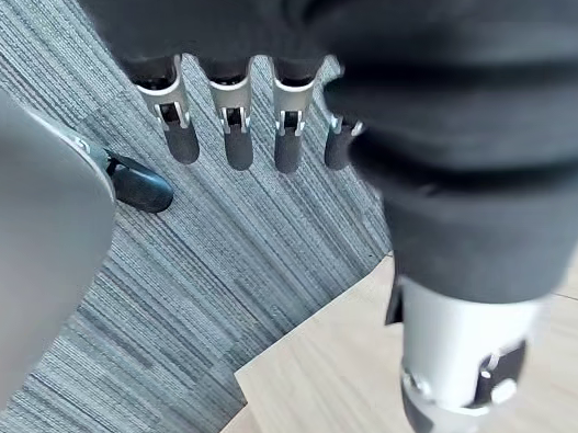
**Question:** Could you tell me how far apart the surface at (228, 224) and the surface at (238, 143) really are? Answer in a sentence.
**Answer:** The straight-line distance between the surface at (228, 224) and the surface at (238, 143) is 46.1 centimetres.

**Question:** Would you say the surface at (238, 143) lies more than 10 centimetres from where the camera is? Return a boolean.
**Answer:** true

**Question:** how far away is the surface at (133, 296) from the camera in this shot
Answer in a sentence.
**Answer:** The distance between the lens and the surface at (133, 296) is 56.0 centimetres.

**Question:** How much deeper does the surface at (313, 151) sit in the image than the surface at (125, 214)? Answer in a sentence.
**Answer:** The offset in depth of the surface at (313, 151) relative to the surface at (125, 214) is 12.8 centimetres.

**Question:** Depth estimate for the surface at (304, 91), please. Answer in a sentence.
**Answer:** The camera's distance to the surface at (304, 91) comes out to 14.1 centimetres.

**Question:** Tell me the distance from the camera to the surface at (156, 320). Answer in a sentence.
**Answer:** Measured from the camera, the surface at (156, 320) is 57.8 centimetres away.

